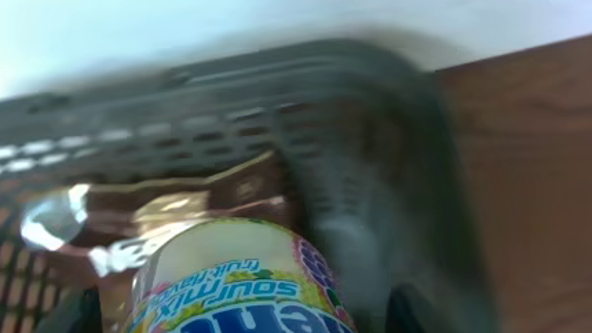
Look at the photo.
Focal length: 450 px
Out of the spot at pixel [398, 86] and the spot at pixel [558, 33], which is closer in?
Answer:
the spot at pixel [398, 86]
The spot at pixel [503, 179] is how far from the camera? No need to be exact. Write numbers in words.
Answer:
five hundred thirteen millimetres
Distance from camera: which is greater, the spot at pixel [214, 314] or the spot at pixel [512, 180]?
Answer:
the spot at pixel [512, 180]
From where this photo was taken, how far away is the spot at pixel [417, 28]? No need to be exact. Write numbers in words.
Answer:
five hundred eighteen millimetres
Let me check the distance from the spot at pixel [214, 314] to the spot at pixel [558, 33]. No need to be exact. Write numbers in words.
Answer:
six hundred nine millimetres
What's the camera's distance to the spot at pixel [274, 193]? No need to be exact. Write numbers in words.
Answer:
three hundred thirty-nine millimetres
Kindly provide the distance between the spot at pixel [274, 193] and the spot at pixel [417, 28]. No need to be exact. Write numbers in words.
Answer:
two hundred ninety-five millimetres
